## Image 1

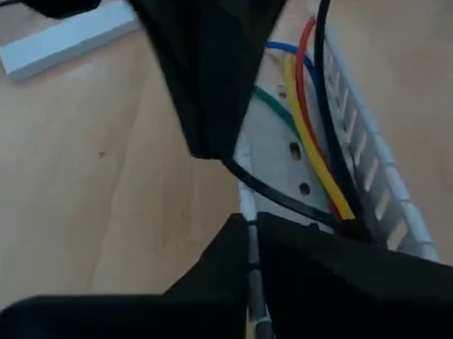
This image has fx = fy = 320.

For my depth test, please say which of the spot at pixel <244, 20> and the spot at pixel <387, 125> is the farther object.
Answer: the spot at pixel <387, 125>
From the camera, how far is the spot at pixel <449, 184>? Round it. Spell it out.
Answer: fifteen centimetres
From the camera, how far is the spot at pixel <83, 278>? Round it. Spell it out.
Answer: fifteen centimetres
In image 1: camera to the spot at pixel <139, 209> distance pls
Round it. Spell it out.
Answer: seventeen centimetres
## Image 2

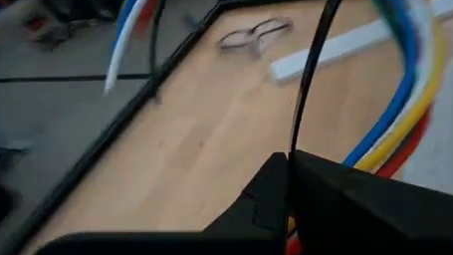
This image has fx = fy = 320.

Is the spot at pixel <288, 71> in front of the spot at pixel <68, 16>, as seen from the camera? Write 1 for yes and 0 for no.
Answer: 1
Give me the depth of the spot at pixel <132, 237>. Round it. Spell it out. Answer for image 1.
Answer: sixteen centimetres
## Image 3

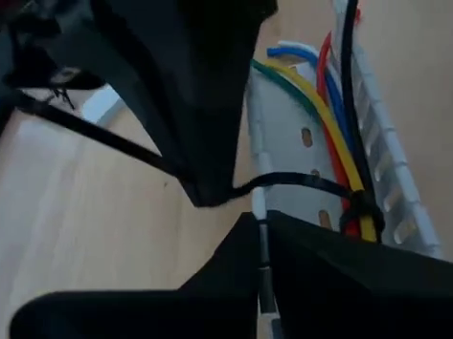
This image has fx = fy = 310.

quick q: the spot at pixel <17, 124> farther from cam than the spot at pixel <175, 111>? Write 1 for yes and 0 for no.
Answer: 1
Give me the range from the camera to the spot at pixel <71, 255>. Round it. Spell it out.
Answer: twenty-four centimetres
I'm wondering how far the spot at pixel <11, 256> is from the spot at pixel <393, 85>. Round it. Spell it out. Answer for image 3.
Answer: thirty-four centimetres
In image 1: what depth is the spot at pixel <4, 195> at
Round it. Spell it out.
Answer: eighteen centimetres
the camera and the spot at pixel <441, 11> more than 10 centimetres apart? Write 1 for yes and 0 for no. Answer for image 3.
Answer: 1
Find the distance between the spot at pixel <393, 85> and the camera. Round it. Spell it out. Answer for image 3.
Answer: seventeen centimetres
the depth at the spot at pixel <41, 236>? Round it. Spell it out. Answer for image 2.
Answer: forty-five centimetres
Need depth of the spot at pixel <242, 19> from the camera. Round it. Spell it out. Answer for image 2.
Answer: sixty-nine centimetres
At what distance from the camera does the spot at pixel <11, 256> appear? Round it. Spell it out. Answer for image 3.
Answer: twenty-nine centimetres
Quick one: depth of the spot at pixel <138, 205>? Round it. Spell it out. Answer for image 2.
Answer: forty-two centimetres
